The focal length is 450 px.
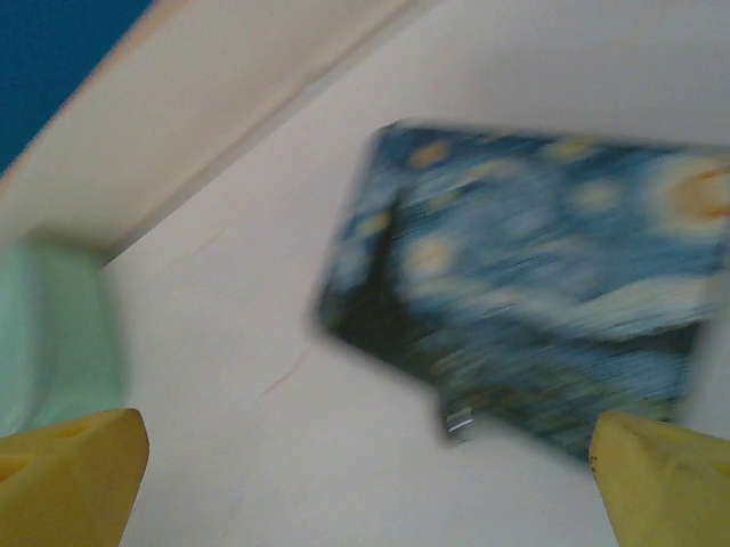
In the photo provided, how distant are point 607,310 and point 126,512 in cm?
16.6

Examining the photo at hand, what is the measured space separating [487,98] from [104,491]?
1.006 feet

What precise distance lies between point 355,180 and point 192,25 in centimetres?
18.1

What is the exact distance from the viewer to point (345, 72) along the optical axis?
1.273 feet

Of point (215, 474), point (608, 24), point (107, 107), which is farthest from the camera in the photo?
point (107, 107)

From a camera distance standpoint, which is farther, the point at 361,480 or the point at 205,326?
the point at 205,326

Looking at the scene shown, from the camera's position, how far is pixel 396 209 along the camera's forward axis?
23.4 cm

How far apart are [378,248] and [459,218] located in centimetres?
4.6

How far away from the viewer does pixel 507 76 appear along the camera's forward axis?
0.30 m

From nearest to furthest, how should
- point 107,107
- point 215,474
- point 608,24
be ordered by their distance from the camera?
point 608,24 < point 215,474 < point 107,107

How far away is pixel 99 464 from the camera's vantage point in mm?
80

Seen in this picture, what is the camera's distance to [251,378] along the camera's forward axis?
0.37 meters

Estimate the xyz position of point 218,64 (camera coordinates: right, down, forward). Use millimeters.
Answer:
(-125, -182, 389)

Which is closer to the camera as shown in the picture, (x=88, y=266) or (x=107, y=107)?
(x=107, y=107)

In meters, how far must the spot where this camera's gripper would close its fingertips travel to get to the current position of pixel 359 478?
0.22

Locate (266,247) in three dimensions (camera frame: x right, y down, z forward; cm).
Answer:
(-8.4, -2.1, 39.4)

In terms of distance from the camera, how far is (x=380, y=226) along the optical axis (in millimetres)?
238

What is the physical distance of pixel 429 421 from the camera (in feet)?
0.91

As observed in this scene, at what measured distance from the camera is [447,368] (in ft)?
0.66

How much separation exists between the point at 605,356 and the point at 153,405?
0.41 m

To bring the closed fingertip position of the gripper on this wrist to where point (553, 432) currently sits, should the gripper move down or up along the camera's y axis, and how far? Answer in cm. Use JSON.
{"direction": "down", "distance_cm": 2.8}

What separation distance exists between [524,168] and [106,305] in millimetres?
474

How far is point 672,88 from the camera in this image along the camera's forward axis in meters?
0.24

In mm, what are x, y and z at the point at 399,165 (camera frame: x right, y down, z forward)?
(21, -57, 239)

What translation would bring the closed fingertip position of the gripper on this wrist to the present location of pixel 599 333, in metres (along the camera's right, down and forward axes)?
(0.089, -0.011, 0.075)

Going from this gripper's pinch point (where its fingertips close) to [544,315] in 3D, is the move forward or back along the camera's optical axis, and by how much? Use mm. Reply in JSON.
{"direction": "forward", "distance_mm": 88}
